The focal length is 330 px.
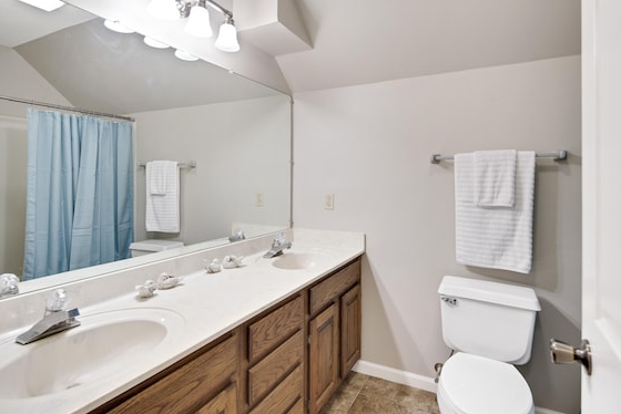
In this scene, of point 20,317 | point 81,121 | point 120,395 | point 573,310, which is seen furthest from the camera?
point 573,310

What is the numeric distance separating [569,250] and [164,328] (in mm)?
1882

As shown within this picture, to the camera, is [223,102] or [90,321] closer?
[90,321]

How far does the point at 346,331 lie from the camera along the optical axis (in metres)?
1.99

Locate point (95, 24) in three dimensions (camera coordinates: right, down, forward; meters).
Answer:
(-0.81, -0.69, 1.24)

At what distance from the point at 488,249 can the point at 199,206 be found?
5.20 ft

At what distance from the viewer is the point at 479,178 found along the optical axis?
176cm

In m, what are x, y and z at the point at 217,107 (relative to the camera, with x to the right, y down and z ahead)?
(-0.53, -0.58, 1.90)

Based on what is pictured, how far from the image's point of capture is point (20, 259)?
1099 millimetres

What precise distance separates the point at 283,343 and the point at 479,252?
1.16m

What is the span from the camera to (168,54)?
1537mm

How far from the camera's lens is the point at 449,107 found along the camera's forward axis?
1.90 metres

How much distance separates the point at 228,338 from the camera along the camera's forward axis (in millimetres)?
1066

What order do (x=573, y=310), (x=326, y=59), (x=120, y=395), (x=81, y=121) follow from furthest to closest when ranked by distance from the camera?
(x=326, y=59) > (x=573, y=310) > (x=81, y=121) > (x=120, y=395)

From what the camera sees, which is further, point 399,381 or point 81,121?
point 399,381

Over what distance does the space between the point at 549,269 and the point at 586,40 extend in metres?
1.37

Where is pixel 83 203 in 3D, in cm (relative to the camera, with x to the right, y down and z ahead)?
(-86, -2, 126)

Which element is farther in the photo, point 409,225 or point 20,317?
point 409,225

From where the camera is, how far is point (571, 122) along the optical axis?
163 centimetres

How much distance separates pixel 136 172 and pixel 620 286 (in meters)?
1.59

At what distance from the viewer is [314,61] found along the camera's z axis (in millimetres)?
2062

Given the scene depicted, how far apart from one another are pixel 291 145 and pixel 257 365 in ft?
5.10

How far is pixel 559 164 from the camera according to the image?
1.66 meters
